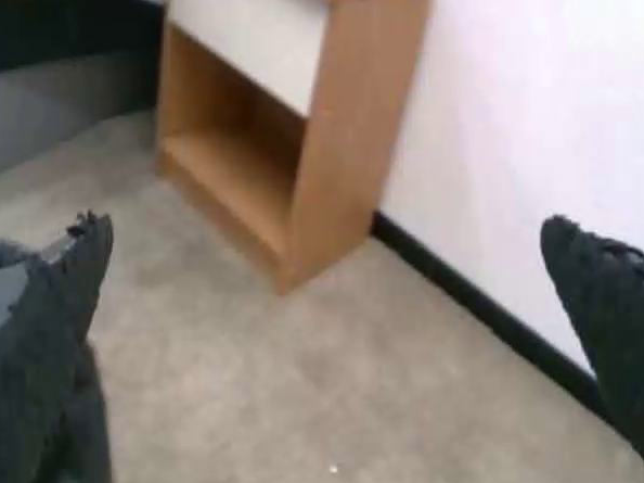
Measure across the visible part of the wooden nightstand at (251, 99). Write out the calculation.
Actual size ≈ 49.0 cm
Edges: (161, 76), (395, 136)
Size in the image = √((395 - 161)² + (136 - 76)²) = 242 px
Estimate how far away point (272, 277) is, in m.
1.01
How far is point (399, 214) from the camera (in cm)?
117.5
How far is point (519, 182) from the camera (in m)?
0.99
